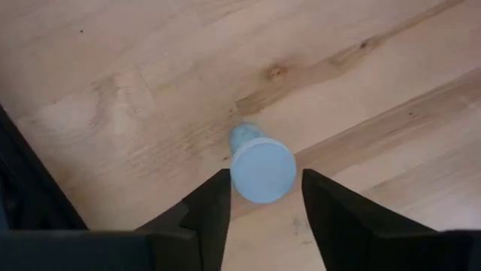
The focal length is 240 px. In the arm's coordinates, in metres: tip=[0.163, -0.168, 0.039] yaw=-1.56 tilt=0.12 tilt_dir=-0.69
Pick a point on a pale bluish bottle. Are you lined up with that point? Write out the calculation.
Pale bluish bottle: pixel (263, 165)
Spot straight below the gripper: (264, 180)
Gap right in the picture ≈ -0.005 m
Gap up in the picture ≈ 0.017 m
Picture right, in the arm's axes = (cos(yaw), sin(yaw)) = (cos(-1.56), sin(-1.56)) = (0.011, -1.000)
Picture up, in the arm's axes = (-sin(yaw), cos(yaw)) = (1.000, 0.011)
Move = gap right × picture right + gap up × picture up = -0.005 × (0.011, -1.000) + 0.017 × (1.000, 0.011) = (0.017, 0.005) m
Goal = tip + move = (0.163, -0.168) + (0.017, 0.005) = (0.180, -0.163) m
Distance to move = √(0.017² + 0.005²) = 0.018 m
Lined up (within 0.02 m)? 0.018 < 0.02, so yes
